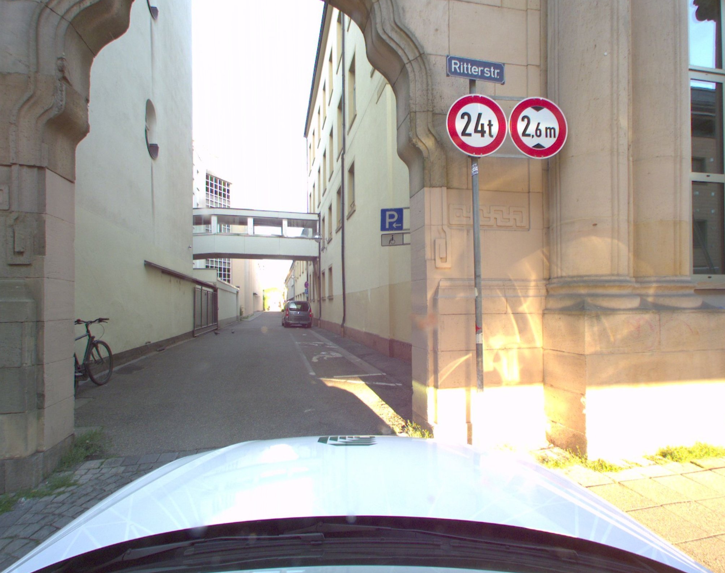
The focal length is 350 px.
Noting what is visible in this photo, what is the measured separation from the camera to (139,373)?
252 inches

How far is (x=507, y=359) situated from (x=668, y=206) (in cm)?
217

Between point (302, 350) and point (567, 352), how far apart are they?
24.6ft

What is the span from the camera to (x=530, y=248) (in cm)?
390

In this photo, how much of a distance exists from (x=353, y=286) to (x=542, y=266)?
9182 millimetres

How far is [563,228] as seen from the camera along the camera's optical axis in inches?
144

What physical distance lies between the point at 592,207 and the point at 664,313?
1202 millimetres

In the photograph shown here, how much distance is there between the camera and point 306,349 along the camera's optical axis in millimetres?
10192

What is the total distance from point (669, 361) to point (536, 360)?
3.74 ft

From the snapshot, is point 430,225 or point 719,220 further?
point 719,220

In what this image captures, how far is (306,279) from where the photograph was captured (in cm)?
3247

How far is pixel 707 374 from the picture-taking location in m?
3.59

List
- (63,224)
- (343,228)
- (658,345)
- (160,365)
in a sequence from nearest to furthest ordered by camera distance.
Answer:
(63,224) < (658,345) < (160,365) < (343,228)

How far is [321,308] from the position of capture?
2186 centimetres

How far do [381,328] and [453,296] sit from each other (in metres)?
5.72

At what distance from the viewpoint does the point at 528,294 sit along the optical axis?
377cm

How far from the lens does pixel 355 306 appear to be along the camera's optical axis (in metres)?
12.7

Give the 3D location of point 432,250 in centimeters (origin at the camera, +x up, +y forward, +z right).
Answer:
(35, 361, 70)

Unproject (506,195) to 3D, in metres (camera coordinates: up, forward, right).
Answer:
(0.95, 3.89, 1.52)

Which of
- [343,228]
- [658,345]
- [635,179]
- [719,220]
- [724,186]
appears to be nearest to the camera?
[658,345]

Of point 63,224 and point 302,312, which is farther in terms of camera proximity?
point 302,312

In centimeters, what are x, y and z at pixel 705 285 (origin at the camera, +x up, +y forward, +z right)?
(0, 425, 389)

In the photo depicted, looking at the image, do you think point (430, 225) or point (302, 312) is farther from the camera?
point (302, 312)
